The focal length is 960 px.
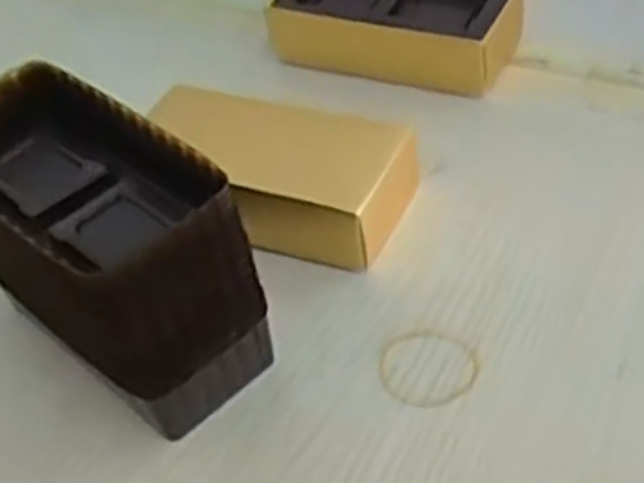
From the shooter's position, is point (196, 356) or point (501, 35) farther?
point (501, 35)

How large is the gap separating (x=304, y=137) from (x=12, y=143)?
11.6 cm

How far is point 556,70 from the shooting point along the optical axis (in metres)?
0.46

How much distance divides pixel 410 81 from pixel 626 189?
125 millimetres

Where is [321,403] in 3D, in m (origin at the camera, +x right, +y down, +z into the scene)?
(0.000, 0.057, 0.337)

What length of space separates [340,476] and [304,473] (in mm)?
13

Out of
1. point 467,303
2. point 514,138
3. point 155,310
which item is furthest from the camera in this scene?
point 514,138

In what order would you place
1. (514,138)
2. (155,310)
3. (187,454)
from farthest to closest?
1. (514,138)
2. (187,454)
3. (155,310)

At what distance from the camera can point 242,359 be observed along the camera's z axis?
1.088ft

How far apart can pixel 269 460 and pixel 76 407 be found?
76mm

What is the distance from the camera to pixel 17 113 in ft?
1.17

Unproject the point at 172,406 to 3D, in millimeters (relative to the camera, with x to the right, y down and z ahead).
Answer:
(-49, 54, 319)

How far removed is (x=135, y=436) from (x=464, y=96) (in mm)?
222

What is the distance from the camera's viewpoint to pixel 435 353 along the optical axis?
1.128ft

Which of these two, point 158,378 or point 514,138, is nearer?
point 158,378

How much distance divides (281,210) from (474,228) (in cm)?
7.7

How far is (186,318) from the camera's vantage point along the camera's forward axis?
0.30 meters

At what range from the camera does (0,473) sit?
13.15 inches

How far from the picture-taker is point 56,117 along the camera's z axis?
1.170 ft

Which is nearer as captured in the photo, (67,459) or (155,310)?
(155,310)

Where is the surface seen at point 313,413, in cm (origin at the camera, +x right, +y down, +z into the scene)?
(-0.3, 6.0, 33.3)

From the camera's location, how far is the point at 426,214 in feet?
1.29

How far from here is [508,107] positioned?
1.463 feet
